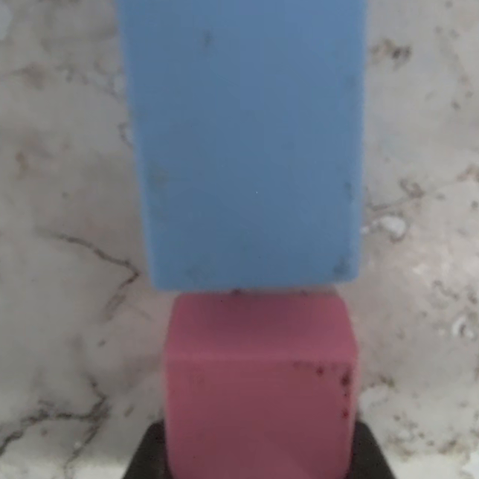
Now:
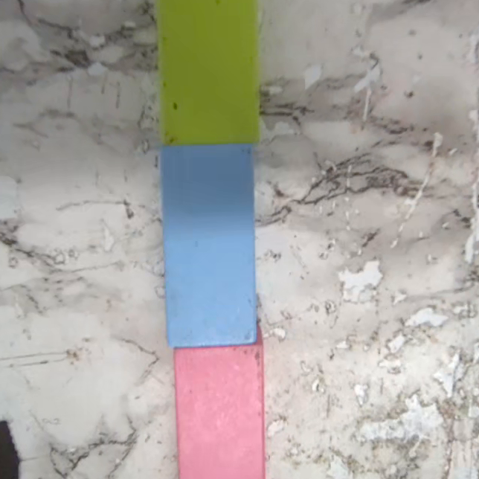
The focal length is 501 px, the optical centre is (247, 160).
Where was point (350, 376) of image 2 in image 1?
out of view
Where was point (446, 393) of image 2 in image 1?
out of view
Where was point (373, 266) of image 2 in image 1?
out of view
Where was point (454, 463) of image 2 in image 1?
out of view
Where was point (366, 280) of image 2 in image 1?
out of view
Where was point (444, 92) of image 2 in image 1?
out of view
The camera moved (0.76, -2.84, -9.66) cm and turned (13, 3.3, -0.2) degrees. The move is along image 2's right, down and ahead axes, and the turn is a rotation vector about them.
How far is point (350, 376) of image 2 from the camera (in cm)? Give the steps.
Same point in image 1: out of view, so can't triangulate
Depth ≈ 17.9 cm
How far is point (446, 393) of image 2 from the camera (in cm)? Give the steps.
Same point in image 1: out of view, so can't triangulate
Depth ≈ 18.2 cm
